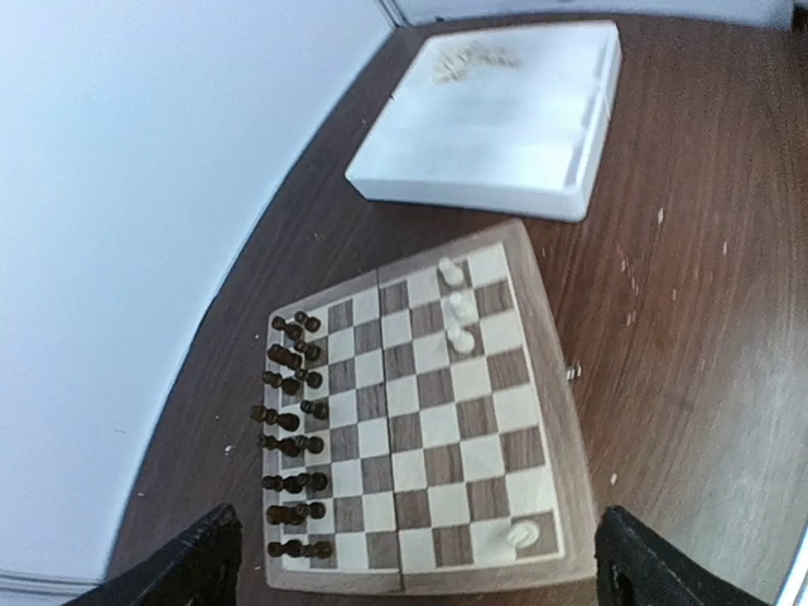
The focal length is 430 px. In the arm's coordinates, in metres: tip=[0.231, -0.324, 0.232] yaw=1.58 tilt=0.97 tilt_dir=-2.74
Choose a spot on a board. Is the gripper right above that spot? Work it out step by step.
Board: pixel (452, 447)
Going straight down, the gripper lands at: (565, 510)
Gap right in the image ≈ -0.081 m
Gap up in the image ≈ 0.051 m
Image right, in the arm's axes = (cos(yaw), sin(yaw)) = (cos(1.58), sin(1.58)) = (-0.009, 1.000)
Image up, in the arm's axes = (-sin(yaw), cos(yaw)) = (-1.000, -0.009)
Move = gap right · image right + gap up · image up = -0.081 · (-0.009, 1.000) + 0.051 · (-1.000, -0.009) = (-0.050, -0.081) m
Goal = tip + move = (0.231, -0.324) + (-0.050, -0.081) = (0.181, -0.405) m
Length of the move = √((-0.050)² + (-0.081)²) = 0.095 m
Lined up (within 0.02 m)? 0.095 ≥ 0.02, so no
